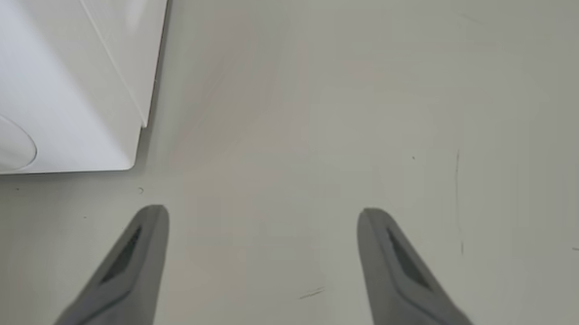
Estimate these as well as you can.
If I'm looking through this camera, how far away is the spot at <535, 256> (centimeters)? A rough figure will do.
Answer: 30 centimetres
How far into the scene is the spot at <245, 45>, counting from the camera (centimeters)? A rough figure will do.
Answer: 40 centimetres
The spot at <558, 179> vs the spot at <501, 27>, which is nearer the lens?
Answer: the spot at <558, 179>
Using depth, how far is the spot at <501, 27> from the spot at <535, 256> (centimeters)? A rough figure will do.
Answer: 19 centimetres
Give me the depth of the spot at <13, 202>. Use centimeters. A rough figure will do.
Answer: 35 centimetres
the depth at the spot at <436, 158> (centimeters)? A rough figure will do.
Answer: 34 centimetres
